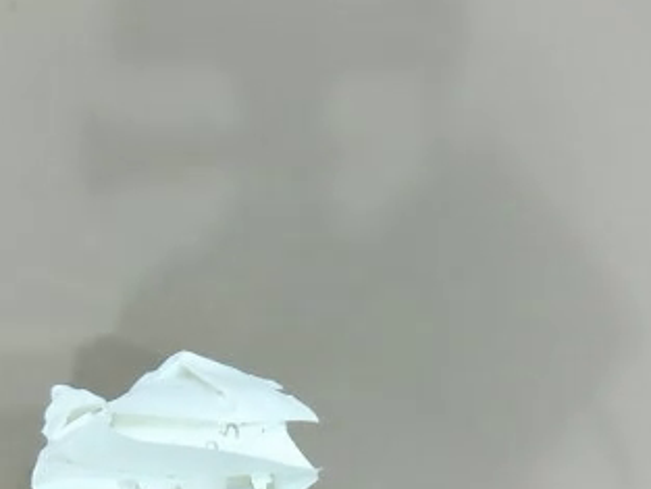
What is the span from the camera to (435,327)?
7.18 inches

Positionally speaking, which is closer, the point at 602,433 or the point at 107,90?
the point at 107,90

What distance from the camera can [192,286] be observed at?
174mm

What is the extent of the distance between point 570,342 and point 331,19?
0.099 meters

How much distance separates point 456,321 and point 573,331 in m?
0.032

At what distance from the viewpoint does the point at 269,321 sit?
0.581 ft

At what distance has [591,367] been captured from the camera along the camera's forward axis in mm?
189

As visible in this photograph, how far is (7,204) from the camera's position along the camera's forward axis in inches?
6.56

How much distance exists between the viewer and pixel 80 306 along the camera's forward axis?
17.1cm

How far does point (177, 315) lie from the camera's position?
0.174 metres

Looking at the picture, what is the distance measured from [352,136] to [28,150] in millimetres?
75

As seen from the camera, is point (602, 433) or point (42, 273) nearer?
point (42, 273)

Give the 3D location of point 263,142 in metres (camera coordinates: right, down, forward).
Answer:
(-0.014, -0.023, 0.173)

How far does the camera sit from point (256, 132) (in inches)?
6.78

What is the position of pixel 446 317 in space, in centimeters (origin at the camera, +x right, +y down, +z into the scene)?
(3.0, 1.7, 18.2)

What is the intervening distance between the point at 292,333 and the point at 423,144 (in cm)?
5.4

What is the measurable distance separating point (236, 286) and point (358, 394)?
0.040 meters

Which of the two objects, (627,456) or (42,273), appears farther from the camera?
(627,456)

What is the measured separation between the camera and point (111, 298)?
0.564 ft

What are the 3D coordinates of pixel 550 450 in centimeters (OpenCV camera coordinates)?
(6.1, 5.3, 19.0)
